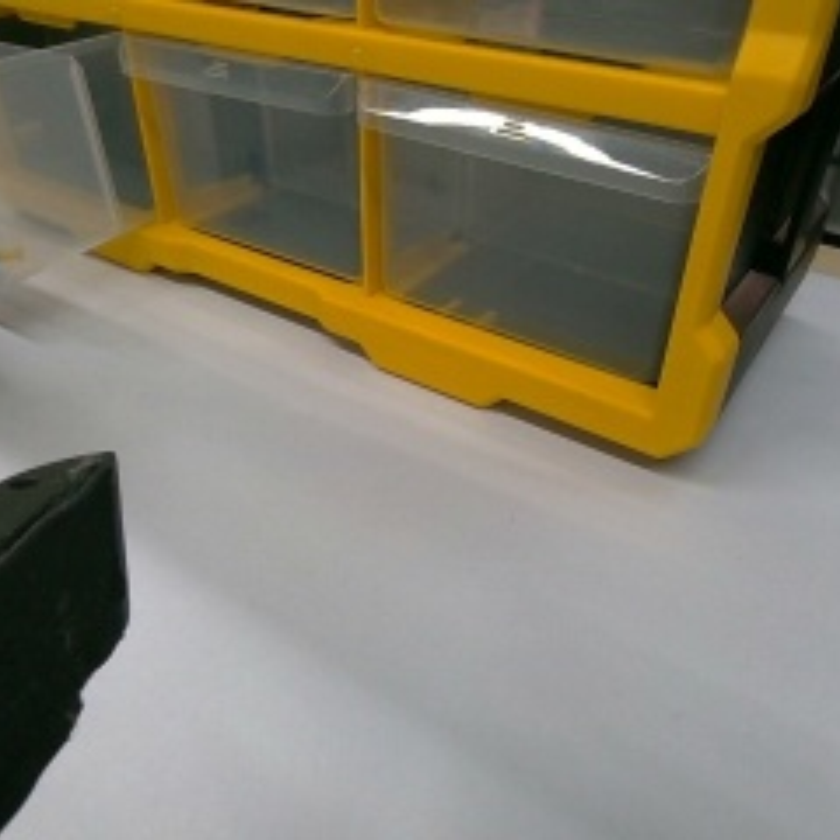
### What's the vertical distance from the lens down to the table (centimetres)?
16.6

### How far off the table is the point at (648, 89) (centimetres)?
11.7

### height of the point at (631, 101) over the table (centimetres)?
11.3

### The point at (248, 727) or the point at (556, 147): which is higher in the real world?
point at (556, 147)

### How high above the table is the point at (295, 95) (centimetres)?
9.8

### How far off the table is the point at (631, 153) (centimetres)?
10.1

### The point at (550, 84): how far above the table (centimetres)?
11.4

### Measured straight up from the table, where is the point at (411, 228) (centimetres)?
5.6

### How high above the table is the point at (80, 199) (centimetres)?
4.8

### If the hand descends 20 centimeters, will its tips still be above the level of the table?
No

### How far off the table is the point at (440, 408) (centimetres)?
0.0

